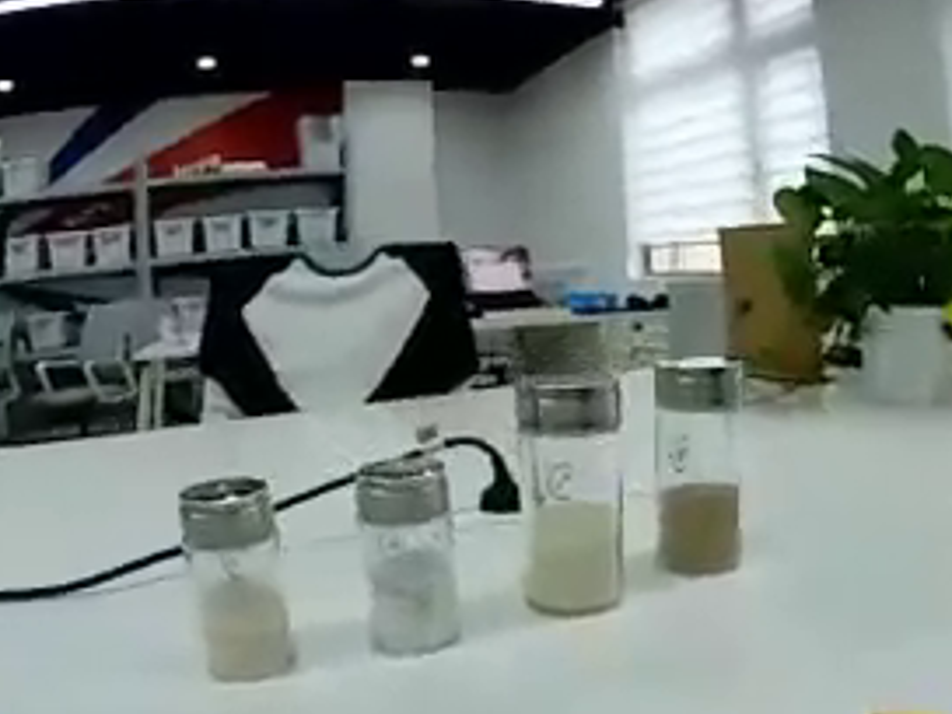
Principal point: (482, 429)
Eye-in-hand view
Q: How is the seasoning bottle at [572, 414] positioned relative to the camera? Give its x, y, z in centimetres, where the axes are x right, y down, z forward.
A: (4.4, 0.2, 35.9)
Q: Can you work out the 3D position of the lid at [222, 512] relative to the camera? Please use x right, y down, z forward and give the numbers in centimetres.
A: (-11.3, 4.5, 30.5)
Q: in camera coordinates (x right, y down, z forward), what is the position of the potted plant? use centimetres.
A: (53.7, -20.3, 81.4)
